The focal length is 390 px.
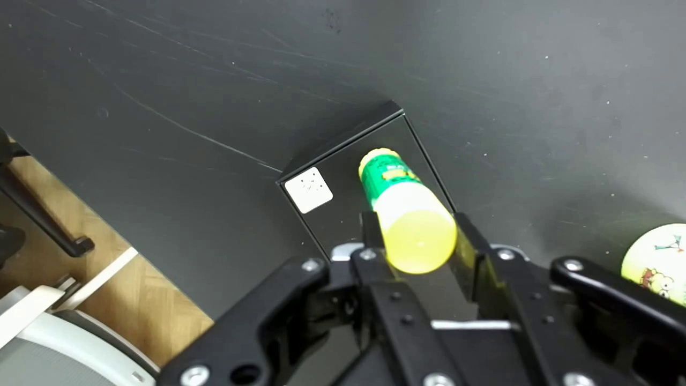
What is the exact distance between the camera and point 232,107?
337 mm

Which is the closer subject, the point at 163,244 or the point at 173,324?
the point at 163,244

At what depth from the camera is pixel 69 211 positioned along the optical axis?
1.208m

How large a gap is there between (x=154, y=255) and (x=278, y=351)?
33.5 centimetres

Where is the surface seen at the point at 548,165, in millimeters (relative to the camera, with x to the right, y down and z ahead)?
(178, -25, 344)

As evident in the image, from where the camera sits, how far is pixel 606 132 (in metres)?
0.333

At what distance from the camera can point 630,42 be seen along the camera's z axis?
0.311m

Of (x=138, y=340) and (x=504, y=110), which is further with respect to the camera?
(x=138, y=340)

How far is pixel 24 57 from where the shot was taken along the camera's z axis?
0.331 m

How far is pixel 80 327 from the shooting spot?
0.789m

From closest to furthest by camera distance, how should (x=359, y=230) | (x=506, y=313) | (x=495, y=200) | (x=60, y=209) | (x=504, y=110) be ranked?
1. (x=506, y=313)
2. (x=359, y=230)
3. (x=504, y=110)
4. (x=495, y=200)
5. (x=60, y=209)

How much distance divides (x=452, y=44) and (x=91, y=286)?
1055 millimetres

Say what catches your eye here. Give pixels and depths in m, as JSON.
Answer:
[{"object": "low black box", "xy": [343, 217], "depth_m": 0.282}, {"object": "yellow-green mug", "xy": [659, 262], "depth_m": 0.334}]

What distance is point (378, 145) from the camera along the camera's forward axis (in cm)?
26.5

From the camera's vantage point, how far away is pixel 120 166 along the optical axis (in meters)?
0.358

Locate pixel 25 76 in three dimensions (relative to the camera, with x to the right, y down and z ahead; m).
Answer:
(-0.272, -0.101, 0.336)

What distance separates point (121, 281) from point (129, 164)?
1124 mm

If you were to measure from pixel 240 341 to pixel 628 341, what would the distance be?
0.326ft
